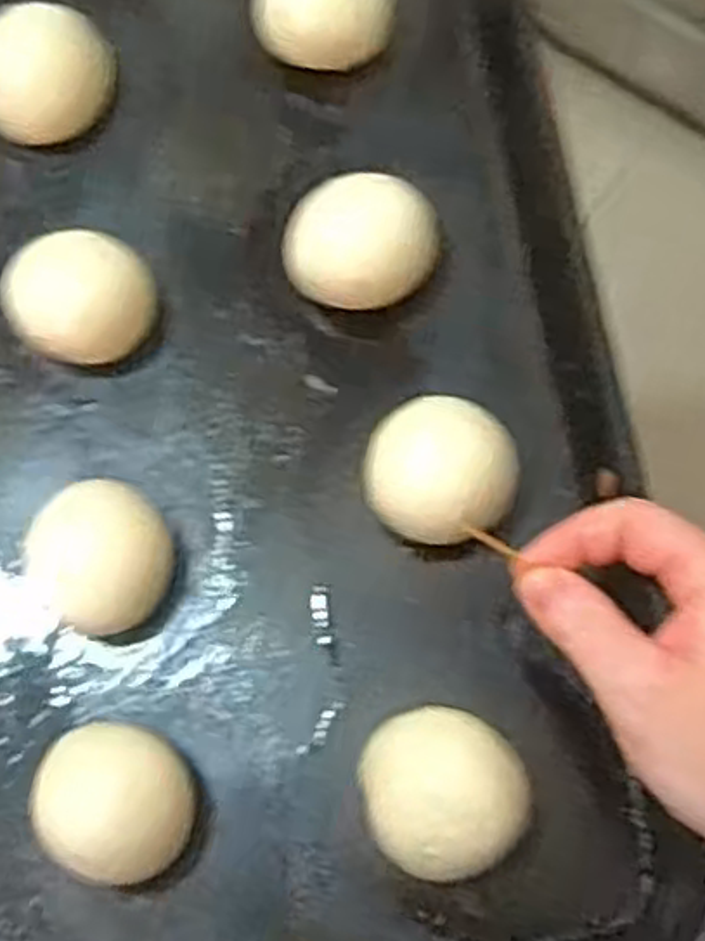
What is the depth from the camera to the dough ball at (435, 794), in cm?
38.6
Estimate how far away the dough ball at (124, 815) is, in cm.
39.8
